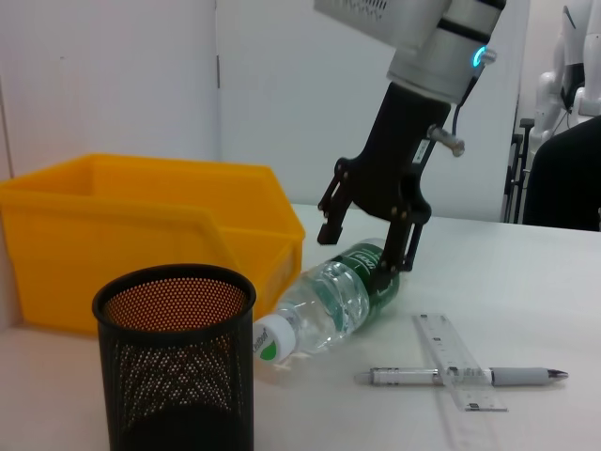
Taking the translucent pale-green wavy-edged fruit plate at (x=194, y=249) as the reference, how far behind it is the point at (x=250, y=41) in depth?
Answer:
Not visible
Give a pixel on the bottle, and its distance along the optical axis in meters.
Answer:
(x=329, y=304), 0.421 m
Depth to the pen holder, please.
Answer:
Approx. 0.262 m
